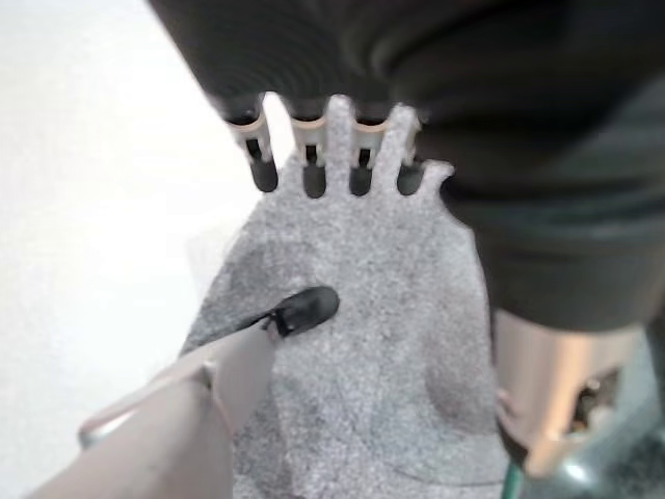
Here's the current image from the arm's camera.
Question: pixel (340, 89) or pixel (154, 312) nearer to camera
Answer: pixel (340, 89)

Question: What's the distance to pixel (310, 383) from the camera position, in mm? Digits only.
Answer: 615

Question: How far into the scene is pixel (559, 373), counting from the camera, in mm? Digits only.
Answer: 74

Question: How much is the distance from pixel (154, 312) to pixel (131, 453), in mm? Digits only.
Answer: 533

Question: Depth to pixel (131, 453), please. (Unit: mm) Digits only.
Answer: 150

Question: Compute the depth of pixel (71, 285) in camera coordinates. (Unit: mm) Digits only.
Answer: 617

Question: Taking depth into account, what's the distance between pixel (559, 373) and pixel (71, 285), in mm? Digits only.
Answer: 774

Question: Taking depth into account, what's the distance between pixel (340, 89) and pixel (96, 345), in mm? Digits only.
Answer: 728

